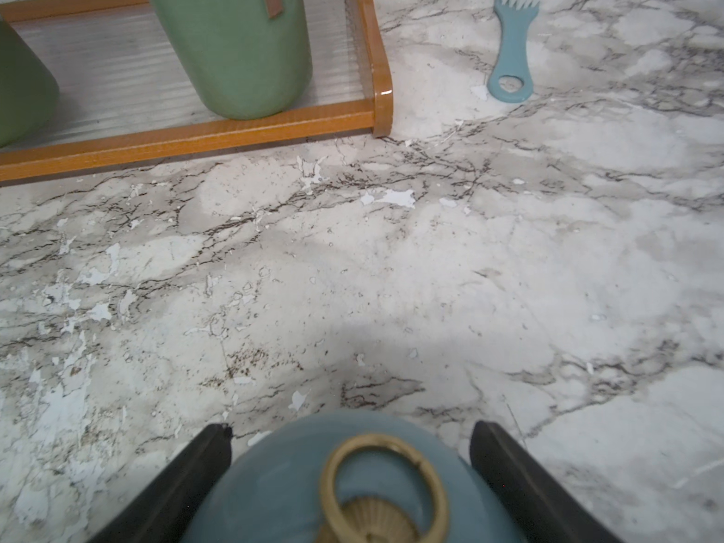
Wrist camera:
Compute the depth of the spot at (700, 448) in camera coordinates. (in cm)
The depth is 14.0 cm.
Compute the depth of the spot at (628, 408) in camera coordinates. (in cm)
The depth is 14.6 cm.
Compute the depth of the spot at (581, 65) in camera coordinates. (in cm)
The depth is 23.4 cm.
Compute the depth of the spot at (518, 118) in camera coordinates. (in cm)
The depth is 21.4 cm.
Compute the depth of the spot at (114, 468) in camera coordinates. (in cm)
The depth is 13.4 cm.
